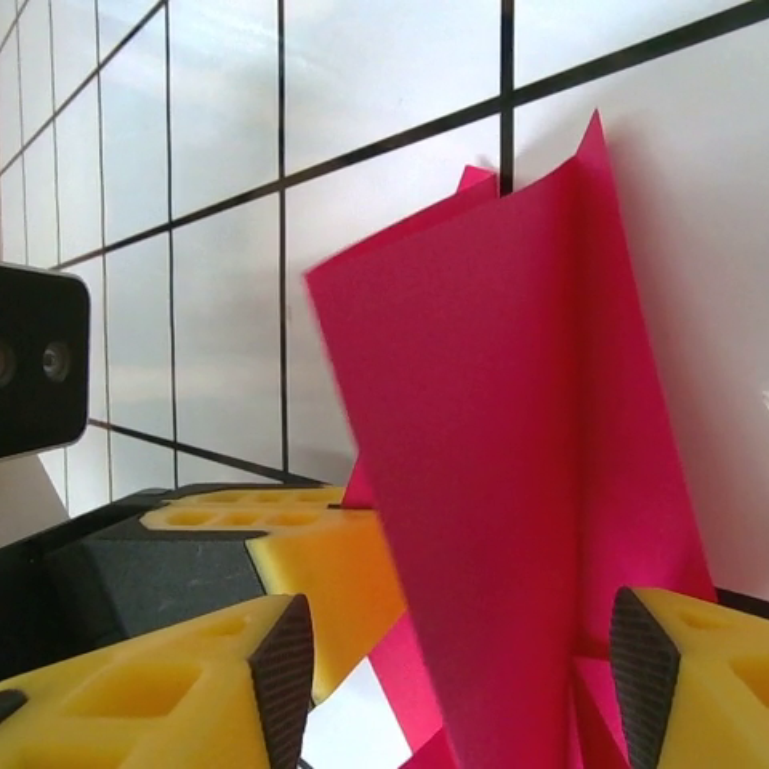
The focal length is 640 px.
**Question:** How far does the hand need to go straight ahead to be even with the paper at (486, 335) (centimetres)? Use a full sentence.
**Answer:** Moving straight along its axis, the tool tip reaches the level of the paper at (486, 335) after 3.1 cm.

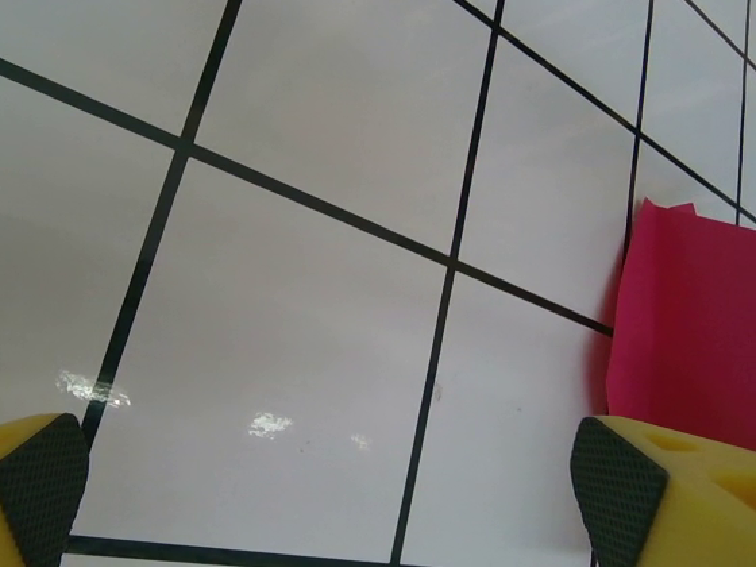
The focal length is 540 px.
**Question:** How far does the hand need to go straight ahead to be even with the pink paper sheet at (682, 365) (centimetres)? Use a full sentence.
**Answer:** Moving straight along its axis, the tool tip reaches the level of the pink paper sheet at (682, 365) after 11.6 cm.

